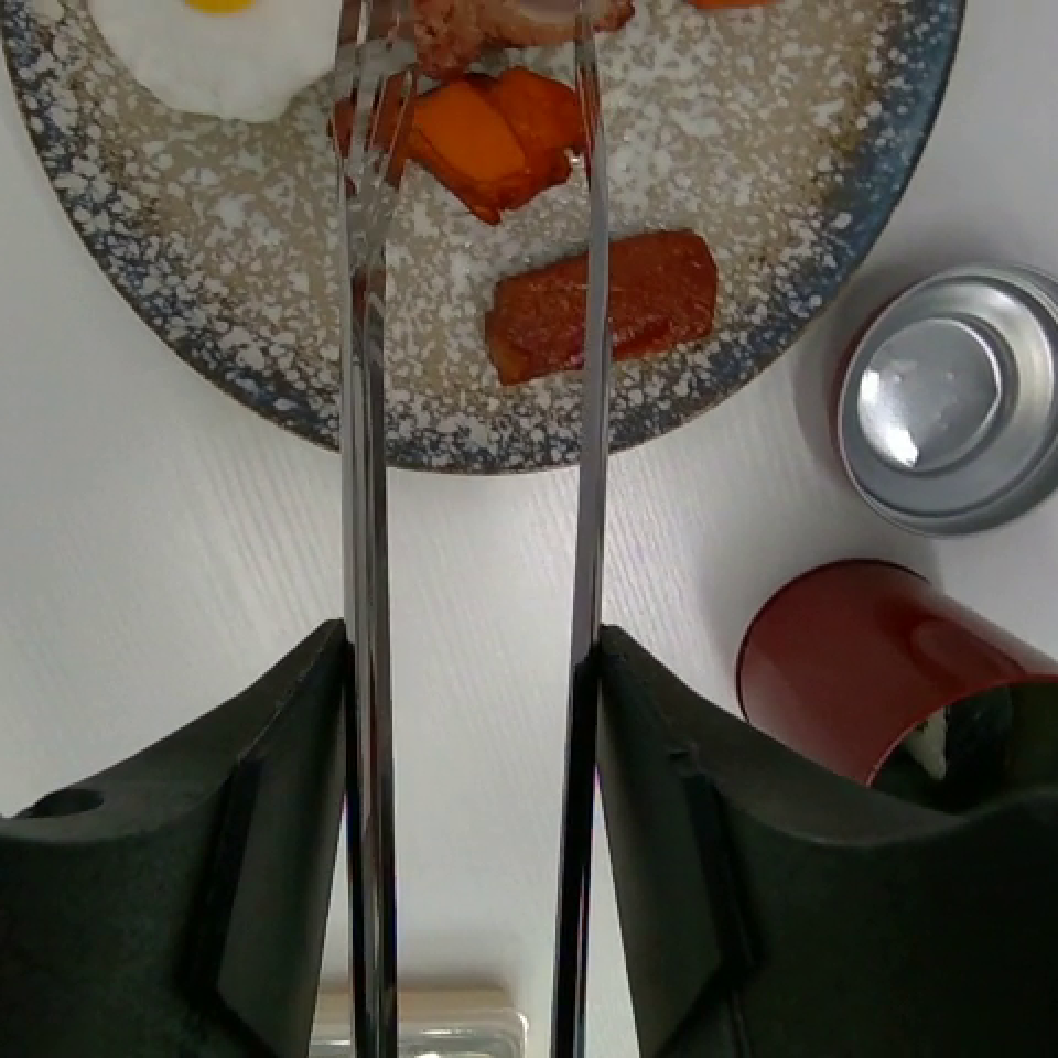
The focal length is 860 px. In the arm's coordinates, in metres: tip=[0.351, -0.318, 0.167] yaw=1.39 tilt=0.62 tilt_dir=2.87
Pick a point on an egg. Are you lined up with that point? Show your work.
Egg: at (212, 56)
Where the gripper would land if it went straight down: (453, 485)
Gap right in the picture ≈ -0.069 m
Gap up in the picture ≈ 0.127 m
Picture right, in the arm's axes = (cos(yaw), sin(yaw)) = (cos(1.39), sin(1.39)) = (0.180, 0.984)
Picture up, in the arm's axes = (-sin(yaw), cos(yaw)) = (-0.984, 0.180)
Move = gap right × picture right + gap up × picture up = -0.069 × (0.180, 0.984) + 0.127 × (-0.984, 0.180) = (-0.137, -0.045) m
Target = tip + move = (0.351, -0.318) + (-0.137, -0.045) = (0.214, -0.363) m
Length of the move = √((-0.137)² + (-0.045)²) = 0.144 m
Lined up (within 0.02 m)? 0.144 ≥ 0.02, so no
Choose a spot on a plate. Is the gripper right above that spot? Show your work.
Plate: at (765, 126)
Where the gripper would land if it went straight down: (453, 485)
Gap right in the picture ≈ 0.096 m
Gap up in the picture ≈ 0.115 m
Picture right, in the arm's axes = (cos(yaw), sin(yaw)) = (cos(1.39), sin(1.39)) = (0.180, 0.984)
Picture up, in the arm's axes = (-sin(yaw), cos(yaw)) = (-0.984, 0.180)
Move = gap right × picture right + gap up × picture up = 0.096 × (0.180, 0.984) + 0.115 × (-0.984, 0.180) = (-0.096, 0.115) m
Target = tip + move = (0.351, -0.318) + (-0.096, 0.115) = (0.255, -0.203) m
Length of the move = √((-0.096)² + 0.115²) = 0.150 m
Lined up (within 0.02 m)? 0.150 ≥ 0.02, so no
